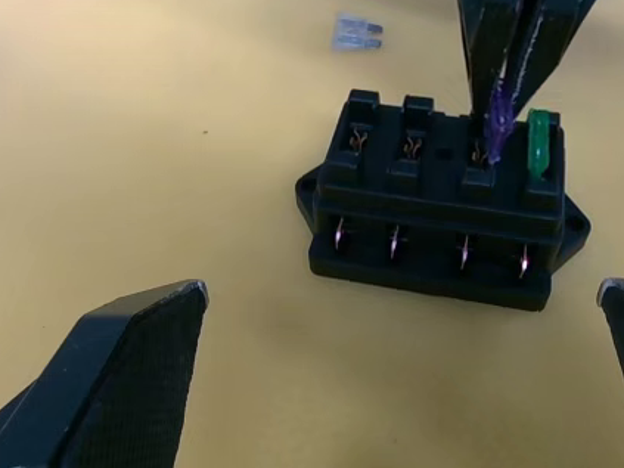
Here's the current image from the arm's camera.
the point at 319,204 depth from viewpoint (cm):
15.3
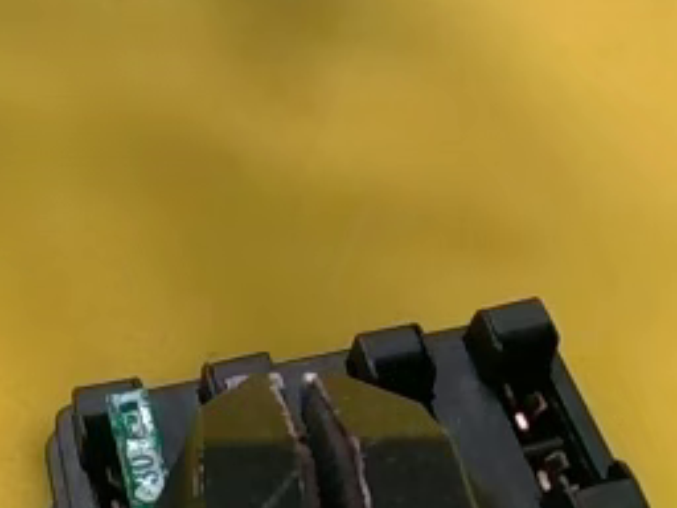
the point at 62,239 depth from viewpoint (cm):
14.6
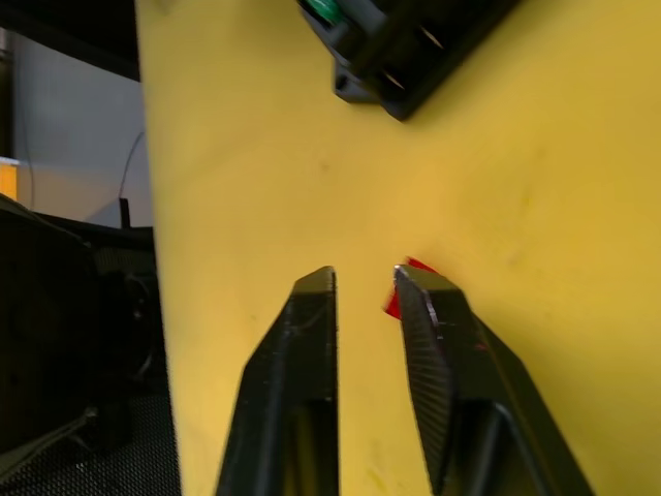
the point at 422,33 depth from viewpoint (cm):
11.3
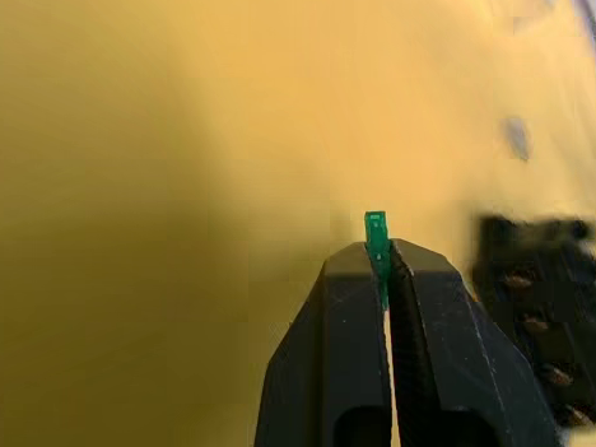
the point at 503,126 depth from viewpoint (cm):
25.0
